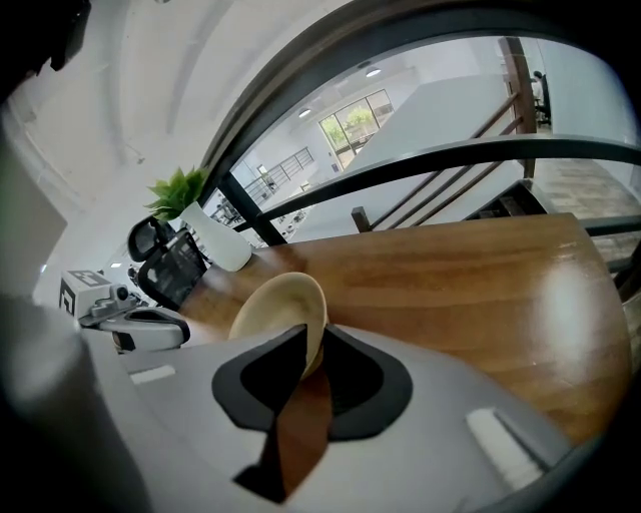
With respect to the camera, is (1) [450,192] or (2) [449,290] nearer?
(2) [449,290]

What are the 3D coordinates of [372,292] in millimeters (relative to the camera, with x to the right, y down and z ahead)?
(58, 42, 150)

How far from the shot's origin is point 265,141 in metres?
4.66

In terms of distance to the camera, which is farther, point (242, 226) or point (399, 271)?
point (242, 226)

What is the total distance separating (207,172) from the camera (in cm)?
34.4

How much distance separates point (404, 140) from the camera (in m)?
1.14

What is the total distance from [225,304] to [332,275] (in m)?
0.26

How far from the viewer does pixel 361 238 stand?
0.713 feet

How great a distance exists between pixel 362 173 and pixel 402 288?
7.75 inches

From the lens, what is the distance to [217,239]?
346mm

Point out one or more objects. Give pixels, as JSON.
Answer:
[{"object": "chair", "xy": [170, 268]}]

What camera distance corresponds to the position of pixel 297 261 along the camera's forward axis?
10.35 inches

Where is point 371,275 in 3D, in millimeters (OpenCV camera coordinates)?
(62, 26, 165)

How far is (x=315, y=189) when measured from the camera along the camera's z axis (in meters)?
0.30

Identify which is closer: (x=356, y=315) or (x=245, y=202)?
(x=356, y=315)

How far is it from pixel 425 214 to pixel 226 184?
1864 mm

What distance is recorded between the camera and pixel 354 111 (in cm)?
448.4

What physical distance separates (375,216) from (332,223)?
71.6 cm
